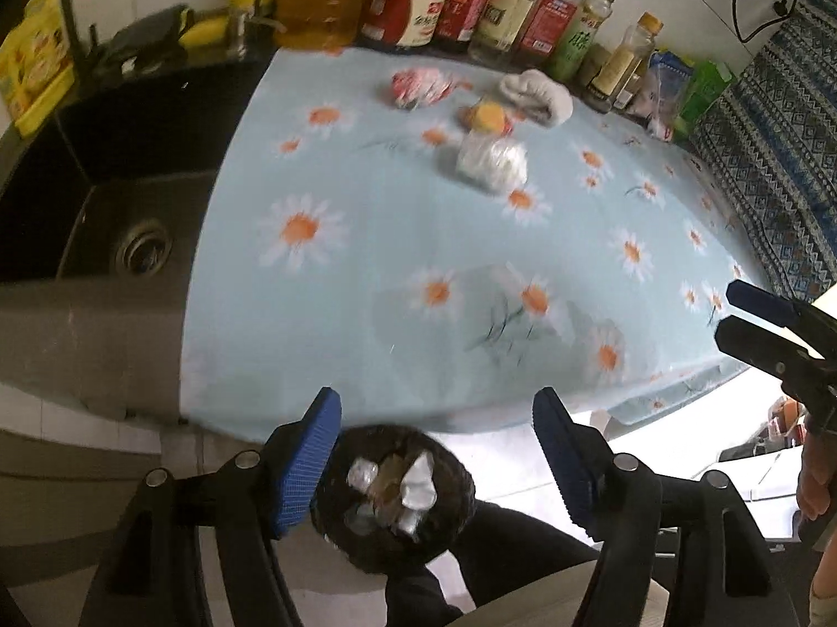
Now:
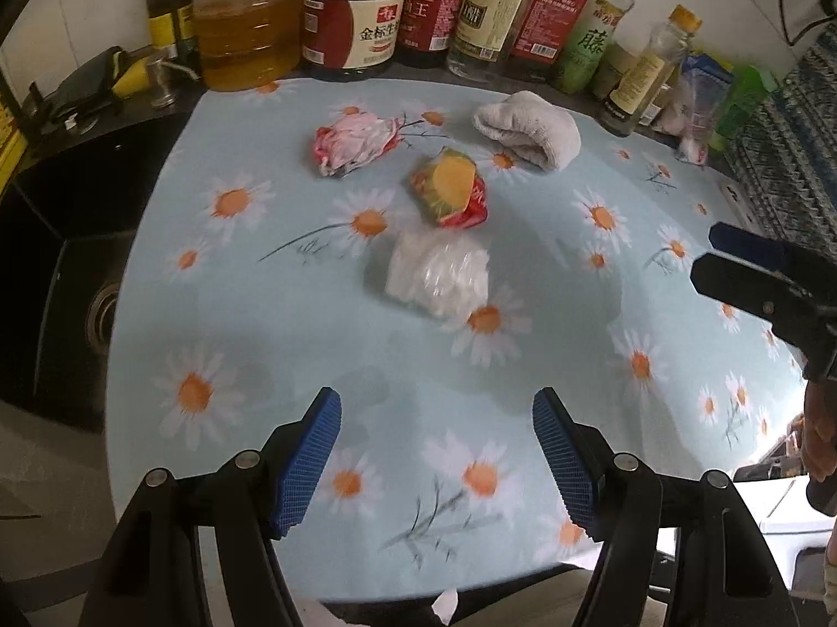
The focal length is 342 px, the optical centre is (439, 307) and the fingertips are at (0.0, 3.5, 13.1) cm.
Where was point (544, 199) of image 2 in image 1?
[549, 142]
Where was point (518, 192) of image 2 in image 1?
[531, 135]
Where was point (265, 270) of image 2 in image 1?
[361, 155]
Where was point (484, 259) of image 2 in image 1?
[524, 152]
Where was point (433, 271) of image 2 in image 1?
[494, 150]
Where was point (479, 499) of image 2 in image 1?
[535, 314]
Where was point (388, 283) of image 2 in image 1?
[459, 161]
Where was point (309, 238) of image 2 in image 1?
[392, 141]
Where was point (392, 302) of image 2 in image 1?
[459, 180]
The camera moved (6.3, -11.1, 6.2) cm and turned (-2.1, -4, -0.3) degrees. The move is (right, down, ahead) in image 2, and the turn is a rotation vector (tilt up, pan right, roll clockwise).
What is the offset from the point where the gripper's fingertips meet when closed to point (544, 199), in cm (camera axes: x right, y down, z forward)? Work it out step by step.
In image 1: (549, 142)
Lens distortion: too large to triangulate
Estimated depth ≈ 26.5 cm
Right of the camera ≈ 8.7 cm
Down from the camera ≈ -9.0 cm
Offset = (right, down, depth) − fingertips = (8.7, -9.0, 26.5) − (0.0, 3.5, 13.1) = (8.7, -12.5, 13.4) cm
If I closed now, would that point be between the fingertips? no
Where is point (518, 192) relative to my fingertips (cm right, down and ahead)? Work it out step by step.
In image 1: (531, 135)
Lens distortion: too large to triangulate
Estimated depth ≈ 26.1 cm
Right of the camera ≈ 6.4 cm
Down from the camera ≈ -9.3 cm
Offset = (right, down, depth) − fingertips = (6.4, -9.3, 26.1) − (0.0, 3.5, 13.1) = (6.4, -12.8, 13.0) cm
If I closed now, would that point be between the fingertips? no
